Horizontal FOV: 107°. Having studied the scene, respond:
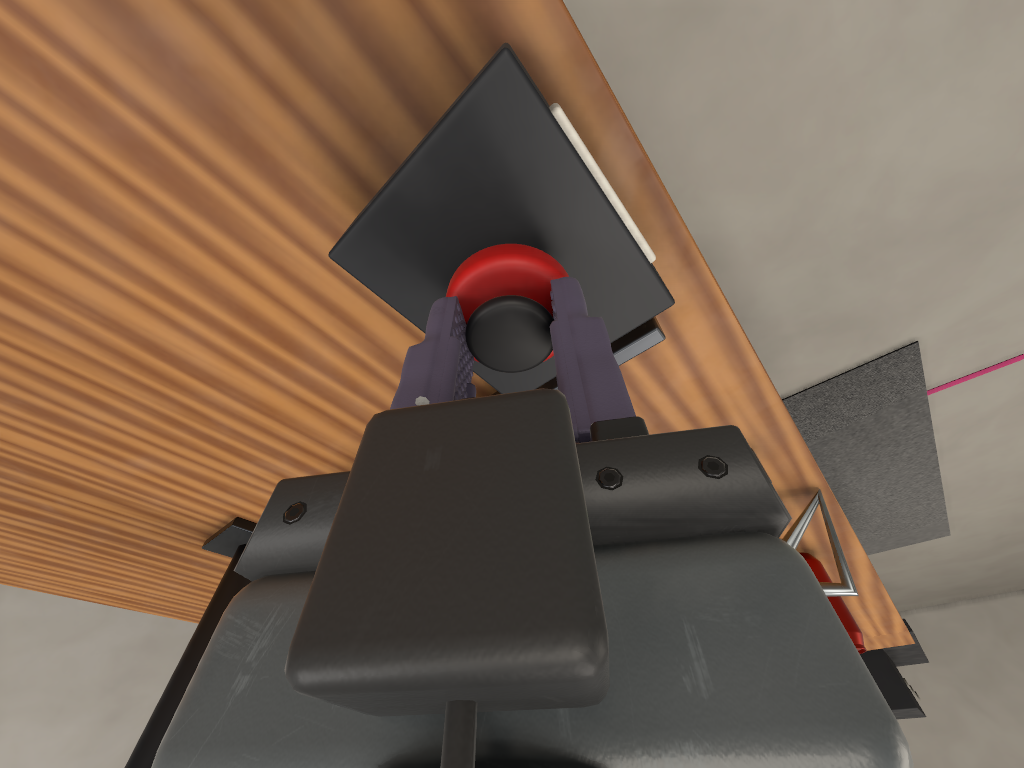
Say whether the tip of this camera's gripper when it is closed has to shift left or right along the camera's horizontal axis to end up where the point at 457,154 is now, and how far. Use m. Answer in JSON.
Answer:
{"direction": "left", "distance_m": 0.020}

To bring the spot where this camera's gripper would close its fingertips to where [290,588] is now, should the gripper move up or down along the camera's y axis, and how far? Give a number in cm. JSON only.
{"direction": "down", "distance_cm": 6.1}

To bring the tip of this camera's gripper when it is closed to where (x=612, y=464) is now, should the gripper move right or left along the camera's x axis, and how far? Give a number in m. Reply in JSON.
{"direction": "right", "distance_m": 0.019}

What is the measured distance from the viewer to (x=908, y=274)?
111.0 centimetres

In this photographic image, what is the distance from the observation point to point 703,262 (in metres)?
0.23

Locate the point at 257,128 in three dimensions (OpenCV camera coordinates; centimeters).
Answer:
(-12.1, -12.2, 18.2)

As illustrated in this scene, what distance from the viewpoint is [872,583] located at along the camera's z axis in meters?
0.60

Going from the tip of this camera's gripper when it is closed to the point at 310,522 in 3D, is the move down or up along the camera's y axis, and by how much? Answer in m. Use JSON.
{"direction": "down", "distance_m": 0.054}

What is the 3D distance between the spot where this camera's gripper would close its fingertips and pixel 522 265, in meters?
0.02

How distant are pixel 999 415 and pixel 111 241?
257.4 centimetres

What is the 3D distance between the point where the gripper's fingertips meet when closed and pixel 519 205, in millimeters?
47

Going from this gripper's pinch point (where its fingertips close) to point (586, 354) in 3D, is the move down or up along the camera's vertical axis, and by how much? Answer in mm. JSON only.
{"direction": "down", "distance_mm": 19}

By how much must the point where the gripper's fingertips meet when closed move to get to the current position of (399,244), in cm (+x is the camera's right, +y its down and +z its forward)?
(-4.9, -3.5, 1.4)

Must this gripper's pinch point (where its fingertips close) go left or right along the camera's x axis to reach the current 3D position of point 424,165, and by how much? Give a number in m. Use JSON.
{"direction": "left", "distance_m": 0.033}

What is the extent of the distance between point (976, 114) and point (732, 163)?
514mm

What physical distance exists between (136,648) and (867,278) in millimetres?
3954

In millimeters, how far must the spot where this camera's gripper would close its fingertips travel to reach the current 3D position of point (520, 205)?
47

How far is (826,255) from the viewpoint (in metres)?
1.07

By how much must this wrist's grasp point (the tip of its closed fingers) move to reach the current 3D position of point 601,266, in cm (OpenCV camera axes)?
(4.3, -2.7, 2.2)

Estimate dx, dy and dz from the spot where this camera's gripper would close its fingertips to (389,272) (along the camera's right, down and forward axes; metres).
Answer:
(-0.057, -0.025, 0.023)
